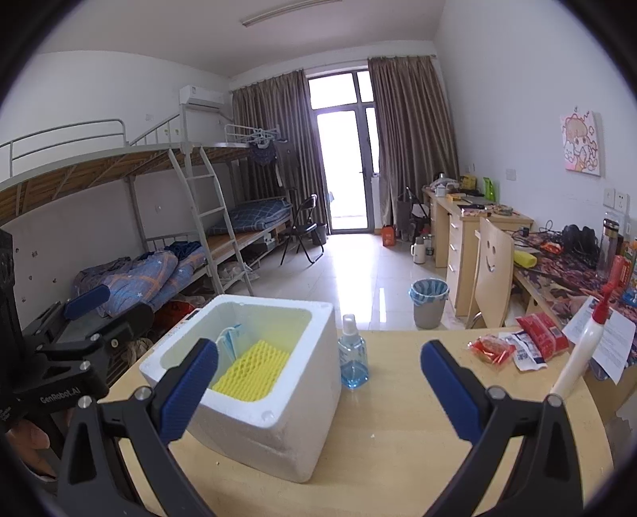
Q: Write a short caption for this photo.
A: Gripper over a dorm room table
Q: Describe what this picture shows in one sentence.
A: A black gripper with blue pads is held over a light wooden table with a white foam box, a clear bottle of blue liquid and some red packets on it, in a room with bunk beds, desks and brown curtains.
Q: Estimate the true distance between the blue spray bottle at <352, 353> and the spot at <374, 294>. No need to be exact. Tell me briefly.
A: Close to 1.8 m.
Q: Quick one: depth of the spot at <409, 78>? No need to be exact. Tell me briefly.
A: Estimated at 2.5 m.
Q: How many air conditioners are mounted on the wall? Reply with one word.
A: One
